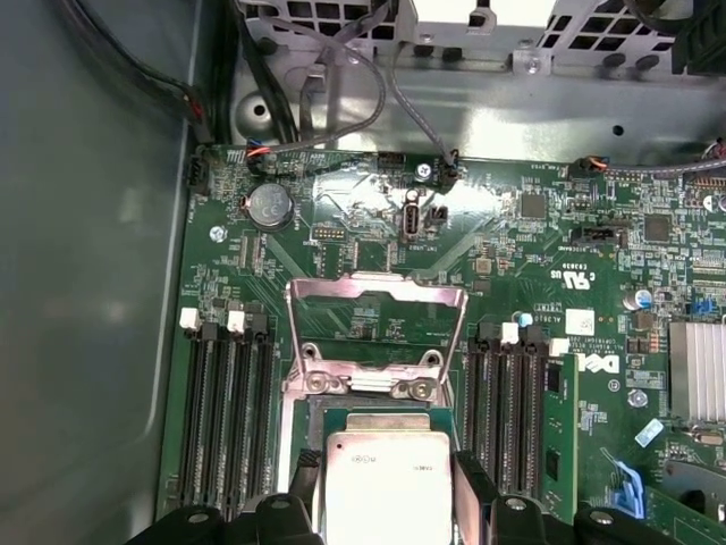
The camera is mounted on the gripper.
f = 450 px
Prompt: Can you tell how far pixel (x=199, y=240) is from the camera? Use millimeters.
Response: Around 210 millimeters.

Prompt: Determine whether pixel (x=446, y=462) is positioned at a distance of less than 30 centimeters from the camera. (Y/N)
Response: Y.

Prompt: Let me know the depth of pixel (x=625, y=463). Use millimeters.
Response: 197 millimeters.

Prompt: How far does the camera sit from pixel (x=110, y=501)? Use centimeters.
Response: Pixel (x=110, y=501) sits about 16.7 centimeters away.

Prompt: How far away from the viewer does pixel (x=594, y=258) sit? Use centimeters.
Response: Its depth is about 20.7 centimeters.

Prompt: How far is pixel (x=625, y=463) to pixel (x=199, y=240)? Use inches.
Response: About 8.6 inches apart.

